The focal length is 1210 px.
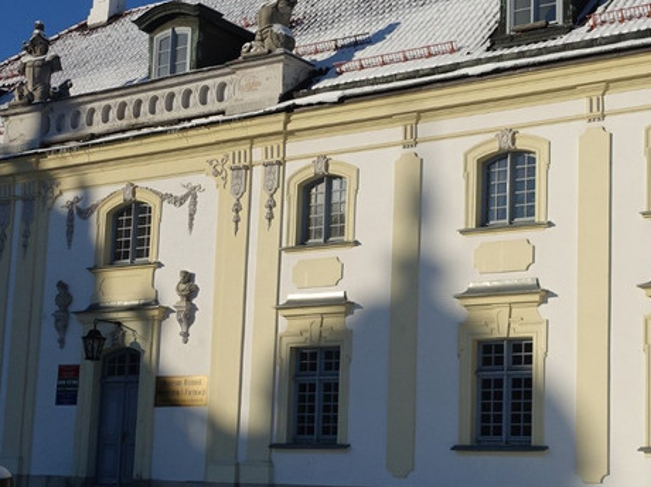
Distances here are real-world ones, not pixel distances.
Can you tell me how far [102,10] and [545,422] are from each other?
723 inches

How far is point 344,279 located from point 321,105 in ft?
9.88

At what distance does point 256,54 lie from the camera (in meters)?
22.0

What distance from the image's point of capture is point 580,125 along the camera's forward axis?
18.0m

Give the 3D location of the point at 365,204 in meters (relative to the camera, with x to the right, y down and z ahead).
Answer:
(0.68, -0.64, 20.09)

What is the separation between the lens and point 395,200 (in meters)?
19.7

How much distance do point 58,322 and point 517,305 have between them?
971 cm

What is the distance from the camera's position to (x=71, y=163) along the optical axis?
24.2m

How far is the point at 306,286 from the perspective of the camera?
67.3 feet

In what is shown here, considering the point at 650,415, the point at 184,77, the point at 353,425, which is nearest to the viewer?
the point at 650,415

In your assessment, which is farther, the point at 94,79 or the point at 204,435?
the point at 94,79

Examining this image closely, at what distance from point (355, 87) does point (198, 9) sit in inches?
175

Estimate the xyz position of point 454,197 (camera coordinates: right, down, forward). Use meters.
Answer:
(2.05, -0.73, 19.07)

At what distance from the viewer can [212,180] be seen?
72.4ft

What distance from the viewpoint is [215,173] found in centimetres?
2201

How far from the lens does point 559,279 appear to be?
17.7 meters

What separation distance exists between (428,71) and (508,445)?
619 centimetres

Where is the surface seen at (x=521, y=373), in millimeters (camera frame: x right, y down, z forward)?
(2946, 1949, 17921)

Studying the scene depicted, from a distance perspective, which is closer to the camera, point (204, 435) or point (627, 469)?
point (627, 469)

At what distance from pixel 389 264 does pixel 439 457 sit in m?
3.28

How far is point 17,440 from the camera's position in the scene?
77.5ft

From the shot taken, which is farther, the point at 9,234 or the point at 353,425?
the point at 9,234

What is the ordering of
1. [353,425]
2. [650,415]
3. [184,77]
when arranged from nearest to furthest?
[650,415]
[353,425]
[184,77]
